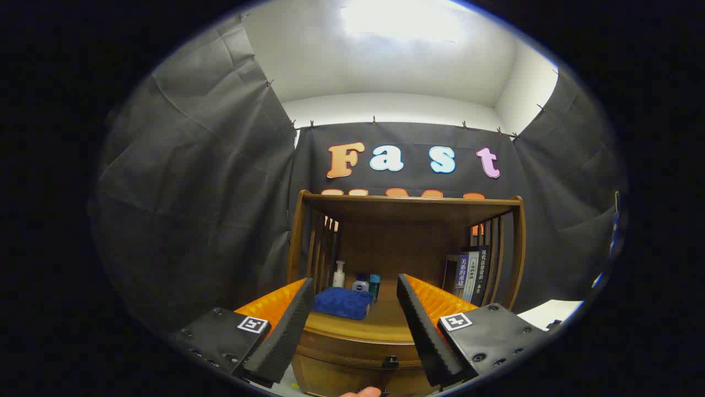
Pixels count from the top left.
> Check: the folded blue towel at (344, 301) nearer than 30 cm to camera? Answer yes or no.
No.
> Does the point at (248, 188) lie farther from the camera than the point at (318, 275)? Answer yes or no.
Yes.
> Check whether the distance from the camera to the point at (455, 188) exceeds 280 cm. Answer yes or no.
No.
> Which of the point at (327, 191) and the point at (344, 203) is at the greater distance from the camera?
That would be the point at (327, 191).
